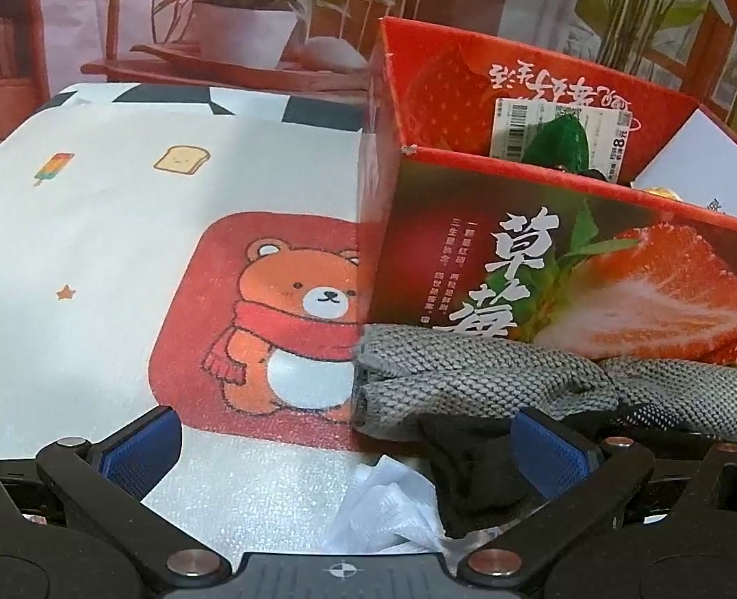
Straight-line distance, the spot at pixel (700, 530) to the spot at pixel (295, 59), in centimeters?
~65.0 cm
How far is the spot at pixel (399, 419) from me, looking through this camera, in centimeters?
~20.8 cm
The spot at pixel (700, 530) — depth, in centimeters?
~5.8 cm
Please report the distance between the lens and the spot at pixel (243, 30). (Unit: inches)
~22.2 in
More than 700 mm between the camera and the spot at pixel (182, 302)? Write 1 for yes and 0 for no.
0
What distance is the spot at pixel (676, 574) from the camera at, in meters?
~0.051 m
